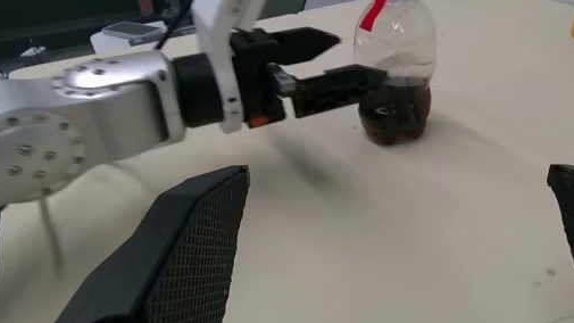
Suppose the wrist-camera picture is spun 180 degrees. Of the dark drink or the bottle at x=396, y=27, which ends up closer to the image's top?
The dark drink

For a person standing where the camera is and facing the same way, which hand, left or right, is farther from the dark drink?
Left

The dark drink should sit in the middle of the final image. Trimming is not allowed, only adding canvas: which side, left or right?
Right

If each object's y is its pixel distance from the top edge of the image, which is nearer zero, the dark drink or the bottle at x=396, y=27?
The bottle

